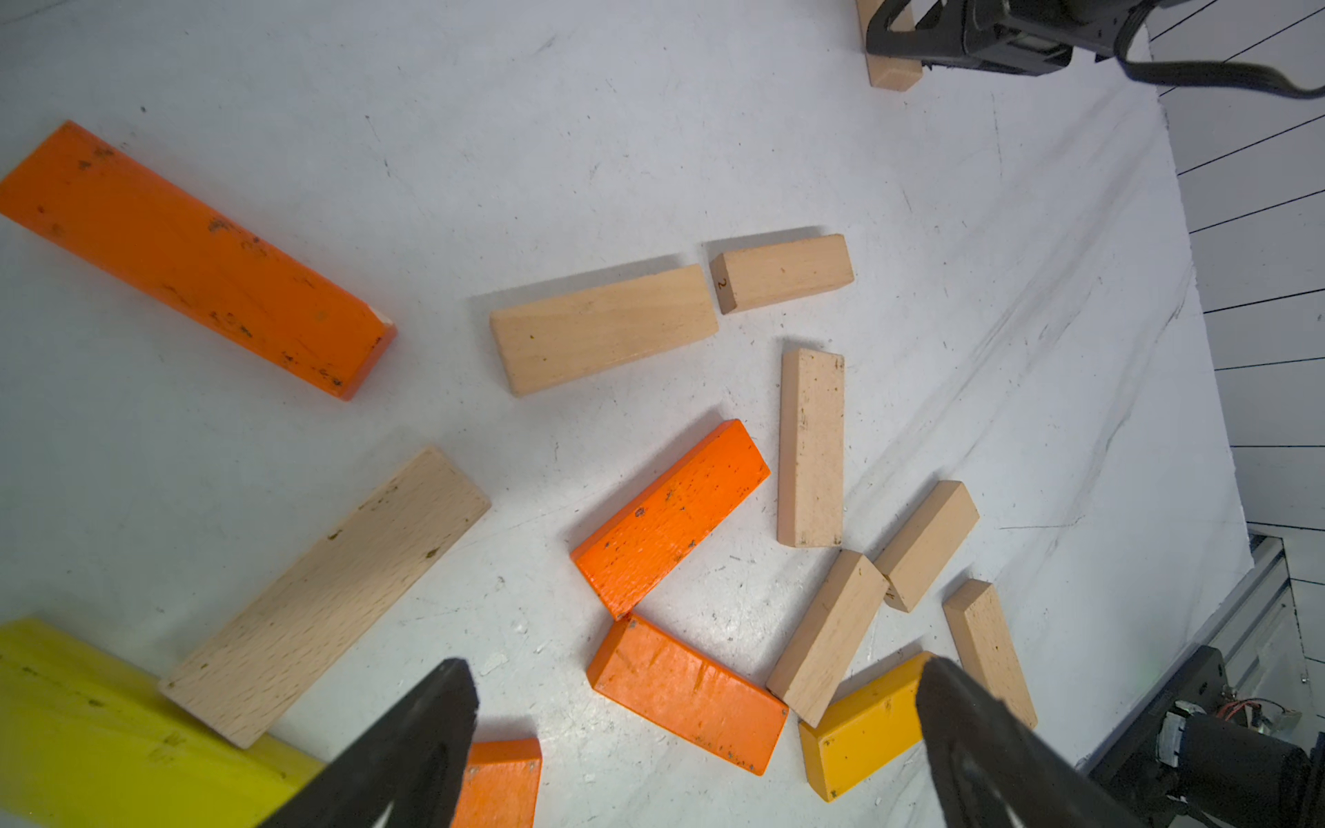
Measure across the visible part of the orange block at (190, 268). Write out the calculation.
Actual size ≈ 2.8 cm
Edges: (170, 305), (221, 215)
Size in the image = √((221 − 170)² + (305 − 215)²) = 103 px
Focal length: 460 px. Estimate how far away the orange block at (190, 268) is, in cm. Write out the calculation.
Depth = focal length × actual size ÷ size in the image = 460 × 2.8 ÷ 103 = 12.5 cm
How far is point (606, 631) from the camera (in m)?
0.190
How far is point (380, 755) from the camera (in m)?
0.070
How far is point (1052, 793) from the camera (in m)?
0.061
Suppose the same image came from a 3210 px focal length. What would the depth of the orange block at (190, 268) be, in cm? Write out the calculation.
Depth = focal length × actual size ÷ size in the image = 3210 × 2.8 ÷ 103 = 87.3 cm
